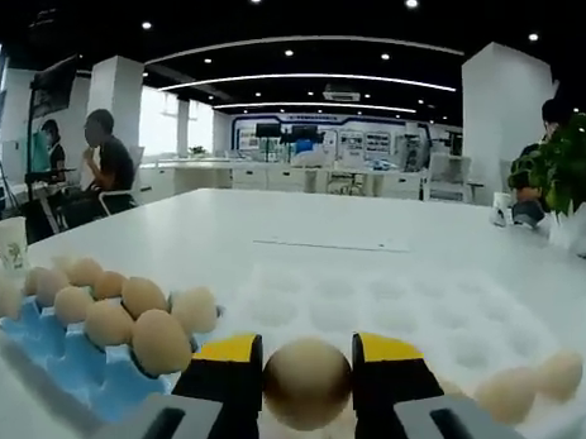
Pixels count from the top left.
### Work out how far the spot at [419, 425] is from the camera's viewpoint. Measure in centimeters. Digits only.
4.4

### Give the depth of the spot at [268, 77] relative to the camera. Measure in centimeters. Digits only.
514.8

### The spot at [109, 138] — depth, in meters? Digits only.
1.562

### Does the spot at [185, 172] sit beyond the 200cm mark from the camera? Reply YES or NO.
YES

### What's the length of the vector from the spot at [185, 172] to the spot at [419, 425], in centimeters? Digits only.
341.2

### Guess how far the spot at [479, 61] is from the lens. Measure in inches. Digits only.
97.3

